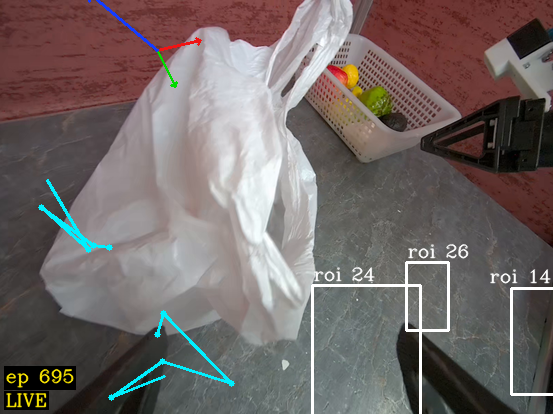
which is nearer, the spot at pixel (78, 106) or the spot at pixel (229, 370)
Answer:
The spot at pixel (229, 370)
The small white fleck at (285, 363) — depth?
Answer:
Approximately 25.8 centimeters
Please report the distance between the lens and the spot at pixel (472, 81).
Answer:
Approximately 53.3 centimeters
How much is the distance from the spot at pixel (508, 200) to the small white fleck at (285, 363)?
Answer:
Approximately 65.5 centimeters
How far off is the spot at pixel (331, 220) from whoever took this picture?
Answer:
Approximately 38.7 centimeters
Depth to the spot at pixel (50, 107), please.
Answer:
Approximately 38.9 centimeters
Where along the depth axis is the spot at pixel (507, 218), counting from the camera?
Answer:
Approximately 50.7 centimeters
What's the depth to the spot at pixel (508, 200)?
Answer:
Approximately 55.2 centimeters
